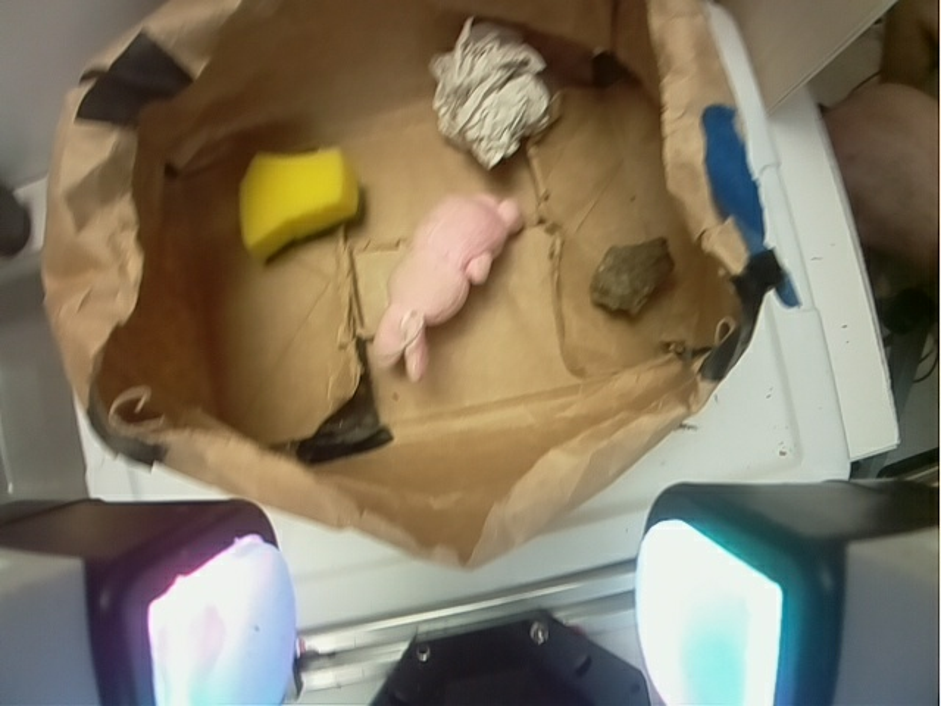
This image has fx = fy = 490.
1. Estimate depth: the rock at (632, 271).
23.1 centimetres.
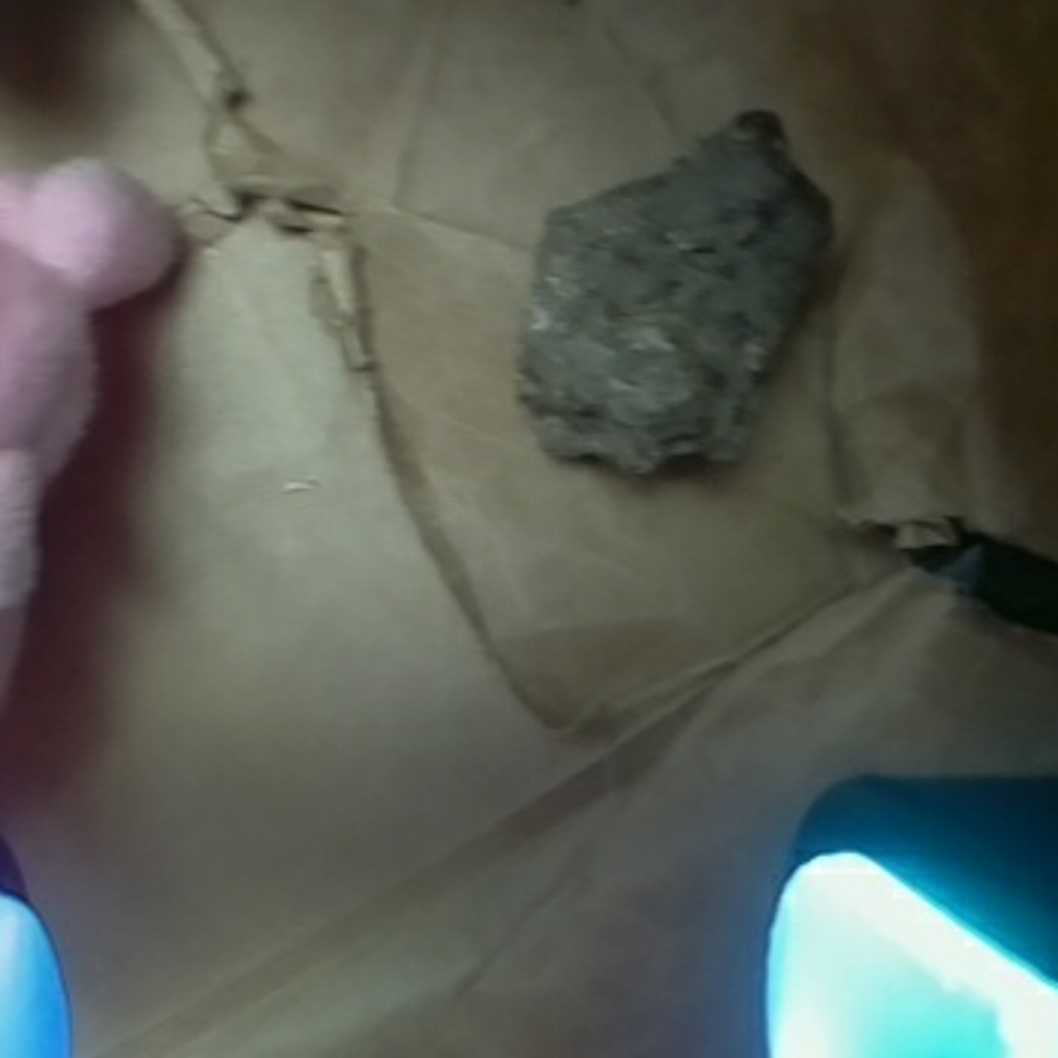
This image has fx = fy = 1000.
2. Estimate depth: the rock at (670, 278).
10.9 centimetres.
